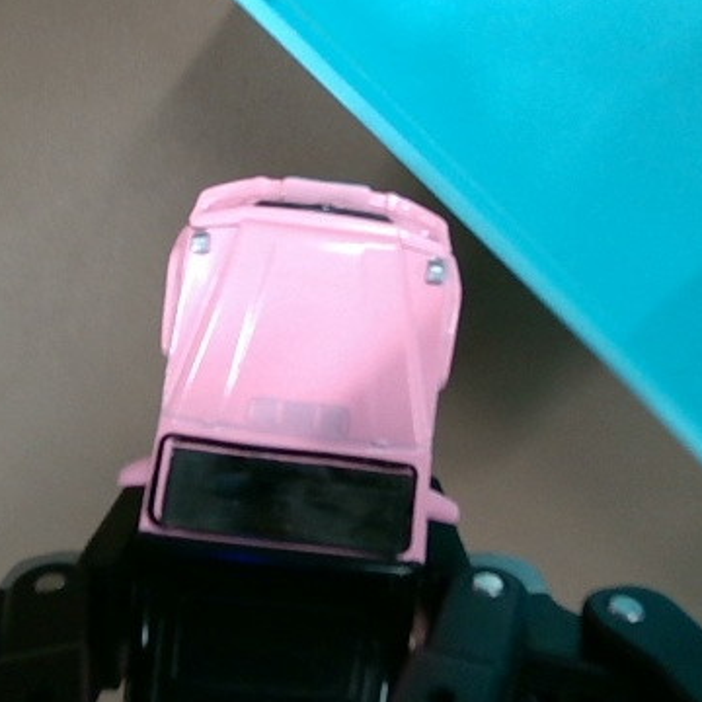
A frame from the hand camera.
- Determine the physical width of the pink jeep toy @ <314, 291>.
- 5.0cm
- In this image, which is closer: the turquoise bin @ <638, 8> or the pink jeep toy @ <314, 291>?
- The pink jeep toy
